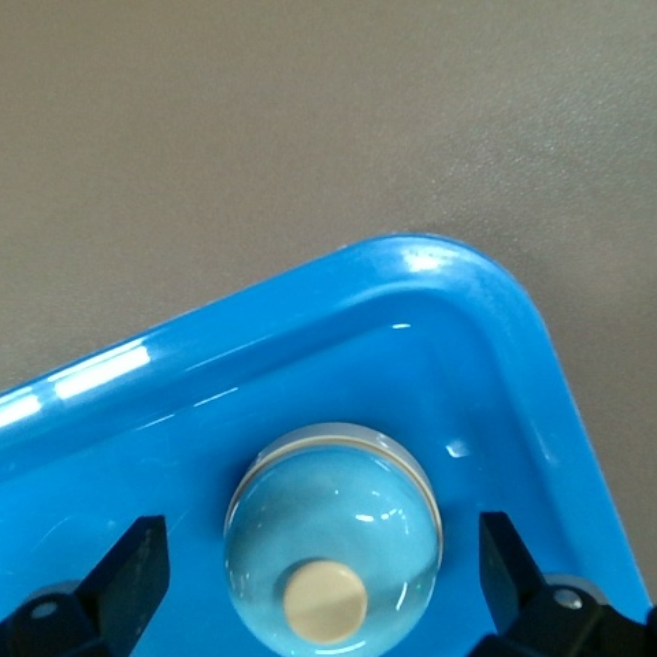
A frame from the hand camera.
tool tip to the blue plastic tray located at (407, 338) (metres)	0.063
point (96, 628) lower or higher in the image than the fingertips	lower
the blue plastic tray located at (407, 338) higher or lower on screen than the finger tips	higher
